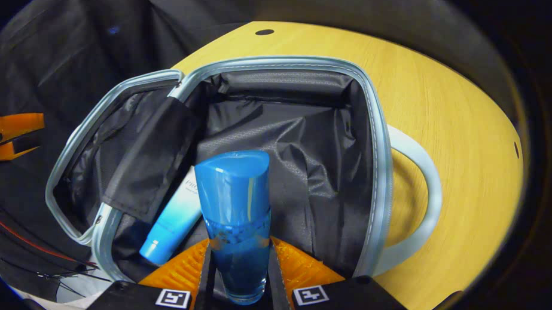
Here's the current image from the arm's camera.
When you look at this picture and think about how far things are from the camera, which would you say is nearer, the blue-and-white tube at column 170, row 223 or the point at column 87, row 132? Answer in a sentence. Between the blue-and-white tube at column 170, row 223 and the point at column 87, row 132, the lens is nearest to the blue-and-white tube at column 170, row 223.
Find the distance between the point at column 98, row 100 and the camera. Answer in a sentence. The distance between the lens and the point at column 98, row 100 is 54.9 cm.
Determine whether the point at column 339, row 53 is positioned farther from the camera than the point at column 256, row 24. no
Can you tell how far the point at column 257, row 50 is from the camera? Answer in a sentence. The point at column 257, row 50 sits 42.2 cm from the camera.
